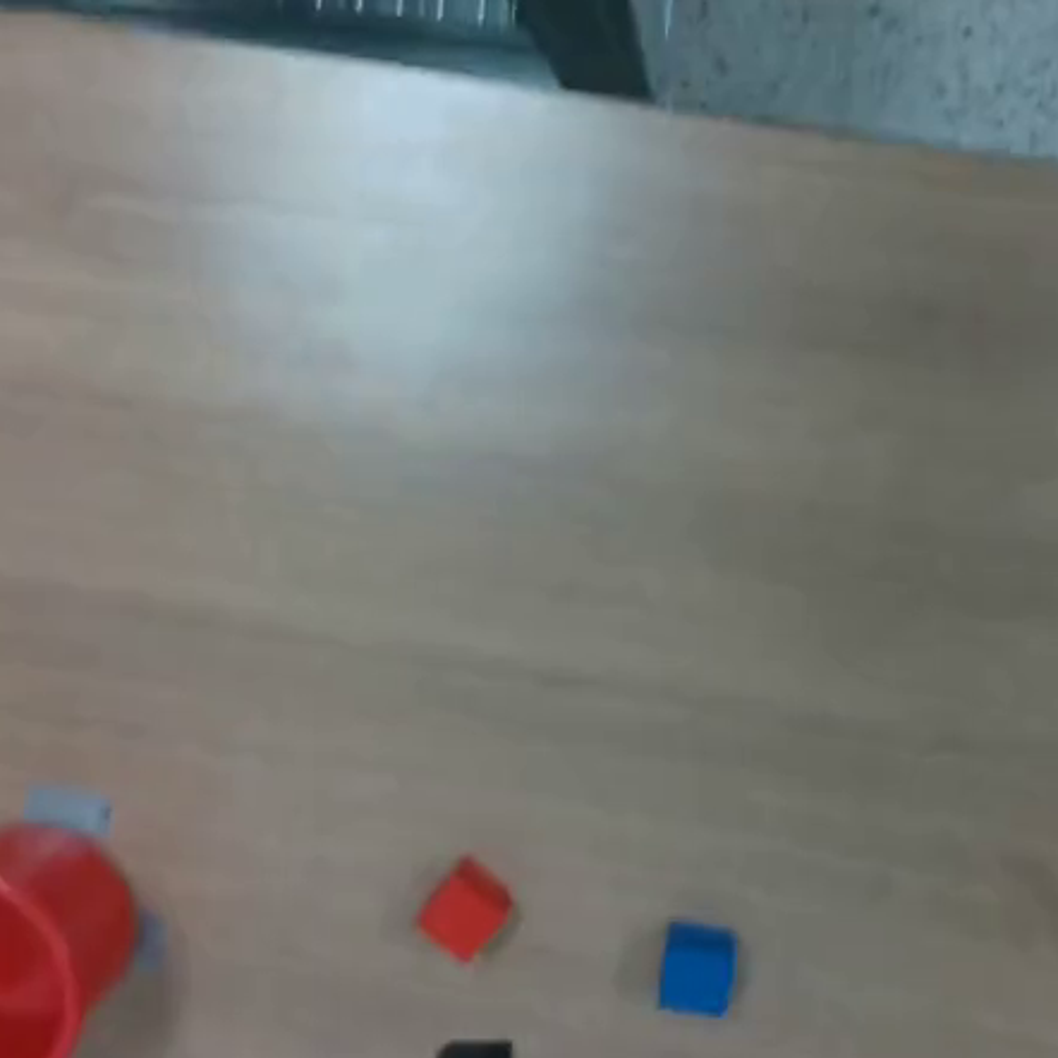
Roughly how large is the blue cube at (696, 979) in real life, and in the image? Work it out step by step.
Actual span ≈ 3.5 cm
Opposite edges: (692, 1014), (705, 923)
Span in pixels = √((705 - 692)² + (1014 - 923)²) = 92 px
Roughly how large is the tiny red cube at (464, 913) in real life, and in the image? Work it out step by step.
Actual span ≈ 3.1 cm
Opposite edges: (440, 943), (493, 879)
Span in pixels = √((493 - 440)² + (943 - 879)²) = 83 px
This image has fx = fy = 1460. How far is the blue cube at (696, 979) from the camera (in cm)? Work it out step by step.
Distance from the camera = focal length × actual span / span in pixels = 1460 × 3.5 / 92 = 55.5 cm
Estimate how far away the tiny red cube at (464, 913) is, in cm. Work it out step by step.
Distance from the camera = focal length × actual span / span in pixels = 1460 × 3.1 / 83 = 54.5 cm
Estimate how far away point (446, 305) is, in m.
0.542
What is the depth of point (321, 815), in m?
0.574
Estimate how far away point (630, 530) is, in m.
0.550
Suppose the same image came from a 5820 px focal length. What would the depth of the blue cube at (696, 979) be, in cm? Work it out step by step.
Distance from the camera = focal length × actual span / span in pixels = 5820 × 3.5 / 92 = 221.4 cm
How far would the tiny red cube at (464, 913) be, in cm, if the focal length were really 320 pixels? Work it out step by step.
Distance from the camera = focal length × actual span / span in pixels = 320 × 3.1 / 83 = 12.0 cm
